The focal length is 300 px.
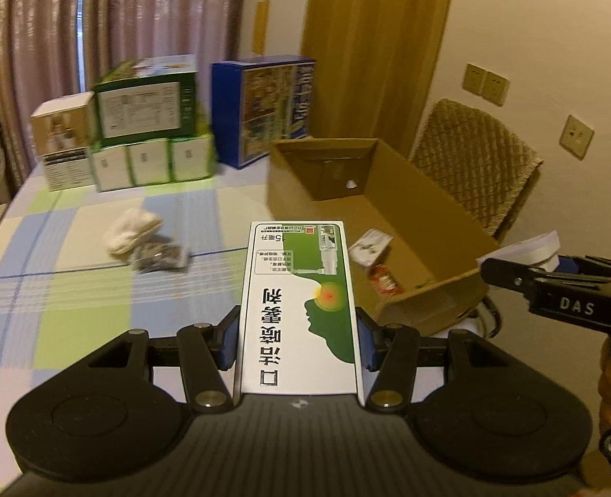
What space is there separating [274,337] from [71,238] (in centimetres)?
48.5

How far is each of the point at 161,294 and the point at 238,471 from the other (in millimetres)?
375

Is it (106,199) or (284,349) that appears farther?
(106,199)

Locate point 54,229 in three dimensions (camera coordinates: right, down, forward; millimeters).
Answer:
(-457, -31, 407)

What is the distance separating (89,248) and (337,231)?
43.4 centimetres

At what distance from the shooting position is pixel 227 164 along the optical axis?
2.065 ft

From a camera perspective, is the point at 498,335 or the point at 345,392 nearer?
the point at 345,392

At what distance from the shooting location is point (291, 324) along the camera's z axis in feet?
0.412

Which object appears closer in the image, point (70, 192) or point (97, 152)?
point (97, 152)

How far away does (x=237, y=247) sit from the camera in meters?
0.454

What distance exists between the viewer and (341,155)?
20.37 inches

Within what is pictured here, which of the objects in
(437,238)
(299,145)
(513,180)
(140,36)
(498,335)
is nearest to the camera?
(437,238)

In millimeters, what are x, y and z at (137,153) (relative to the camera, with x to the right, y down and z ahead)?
(-319, -179, 486)

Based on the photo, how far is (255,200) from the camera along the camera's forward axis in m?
0.548

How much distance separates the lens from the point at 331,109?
2.705 feet

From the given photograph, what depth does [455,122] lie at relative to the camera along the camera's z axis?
782mm

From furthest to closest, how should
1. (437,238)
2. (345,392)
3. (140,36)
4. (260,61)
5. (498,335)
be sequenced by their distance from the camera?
1. (140,36)
2. (498,335)
3. (260,61)
4. (437,238)
5. (345,392)

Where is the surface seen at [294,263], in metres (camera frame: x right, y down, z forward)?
(-0.006, 0.007, 0.150)

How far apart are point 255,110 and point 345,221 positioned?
29.4 cm

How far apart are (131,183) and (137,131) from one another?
0.109m

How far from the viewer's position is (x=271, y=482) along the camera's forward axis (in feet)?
0.128

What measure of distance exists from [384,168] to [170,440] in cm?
54.6

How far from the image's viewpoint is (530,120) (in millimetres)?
592
